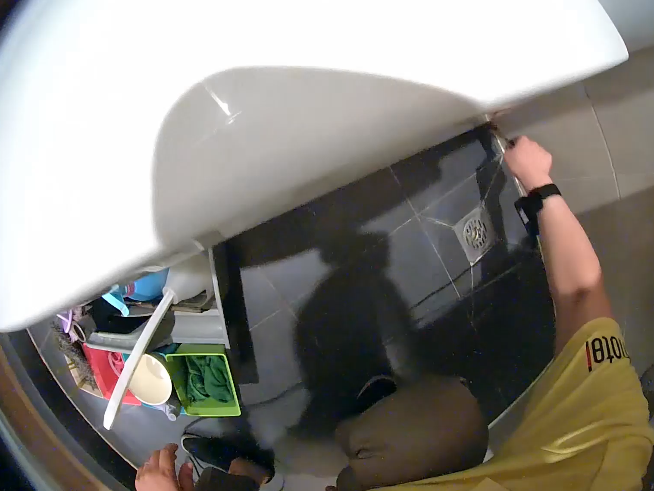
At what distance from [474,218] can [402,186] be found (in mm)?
190

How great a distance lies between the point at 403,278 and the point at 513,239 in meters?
0.321

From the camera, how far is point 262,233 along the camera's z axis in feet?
1.489

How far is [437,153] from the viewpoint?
0.480 m

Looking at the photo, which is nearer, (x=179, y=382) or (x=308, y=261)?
(x=179, y=382)

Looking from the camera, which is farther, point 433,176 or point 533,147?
point 433,176

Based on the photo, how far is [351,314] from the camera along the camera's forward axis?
1.604 feet

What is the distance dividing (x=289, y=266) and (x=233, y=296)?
4.63 inches

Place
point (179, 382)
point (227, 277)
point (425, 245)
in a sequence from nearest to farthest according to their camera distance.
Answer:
point (179, 382) → point (227, 277) → point (425, 245)

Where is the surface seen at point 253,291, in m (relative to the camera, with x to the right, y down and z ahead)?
(-0.132, 0.081, 0.457)

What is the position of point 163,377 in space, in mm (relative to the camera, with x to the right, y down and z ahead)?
(-279, 216, 339)

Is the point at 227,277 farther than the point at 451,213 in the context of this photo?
No

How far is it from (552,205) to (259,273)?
0.483 meters

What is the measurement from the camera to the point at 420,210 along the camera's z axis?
493mm

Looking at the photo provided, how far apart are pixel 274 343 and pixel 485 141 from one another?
0.630 meters

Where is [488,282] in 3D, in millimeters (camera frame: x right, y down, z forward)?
(373, 88, 531)

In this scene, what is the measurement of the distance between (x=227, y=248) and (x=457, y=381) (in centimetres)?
61.5

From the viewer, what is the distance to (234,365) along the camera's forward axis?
0.464 m

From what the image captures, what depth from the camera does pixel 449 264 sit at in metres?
0.510

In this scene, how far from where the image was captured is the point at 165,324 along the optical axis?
0.330 m

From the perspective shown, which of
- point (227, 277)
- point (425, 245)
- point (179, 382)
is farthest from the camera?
point (425, 245)

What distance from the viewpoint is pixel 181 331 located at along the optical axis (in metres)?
0.359

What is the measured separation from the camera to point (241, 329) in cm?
45.7
